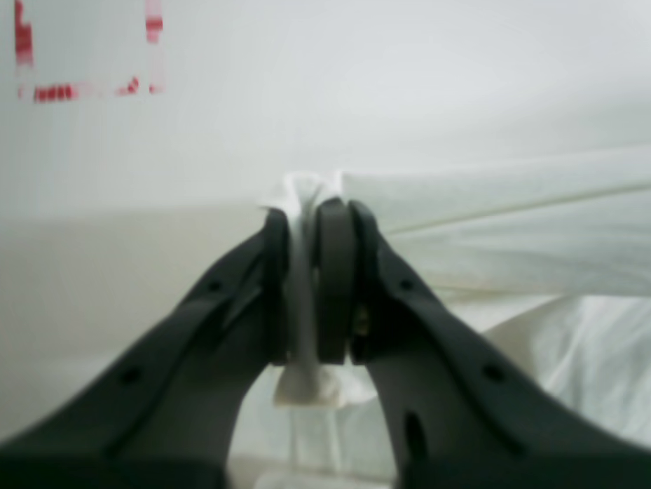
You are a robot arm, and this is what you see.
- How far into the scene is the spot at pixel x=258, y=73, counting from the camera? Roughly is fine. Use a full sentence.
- From the lens, the spot at pixel x=258, y=73 is about 21 cm away.
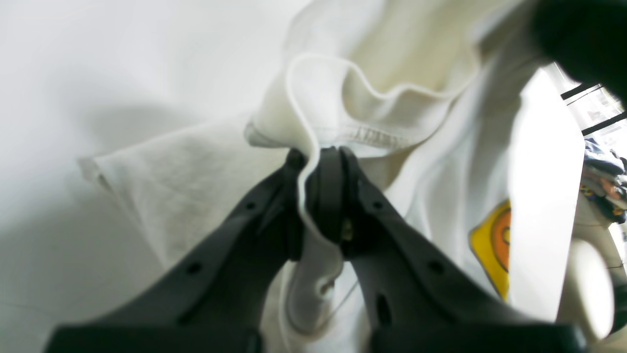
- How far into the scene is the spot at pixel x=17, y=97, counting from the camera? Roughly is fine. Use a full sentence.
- From the lens, the spot at pixel x=17, y=97 is about 12 cm away.
